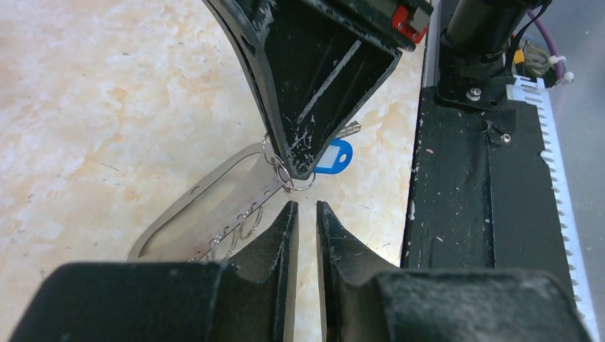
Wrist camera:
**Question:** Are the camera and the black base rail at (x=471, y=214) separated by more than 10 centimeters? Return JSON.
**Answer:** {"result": true}

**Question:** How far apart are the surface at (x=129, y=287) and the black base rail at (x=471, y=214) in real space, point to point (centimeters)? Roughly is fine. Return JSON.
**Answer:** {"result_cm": 26}

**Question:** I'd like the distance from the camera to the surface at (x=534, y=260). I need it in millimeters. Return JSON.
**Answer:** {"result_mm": 221}

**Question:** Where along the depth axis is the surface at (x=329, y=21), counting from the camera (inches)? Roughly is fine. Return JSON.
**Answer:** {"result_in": 5}

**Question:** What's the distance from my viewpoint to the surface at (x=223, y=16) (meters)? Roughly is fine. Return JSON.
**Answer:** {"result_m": 0.11}

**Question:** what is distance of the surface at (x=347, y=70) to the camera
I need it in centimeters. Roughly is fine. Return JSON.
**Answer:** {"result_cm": 14}

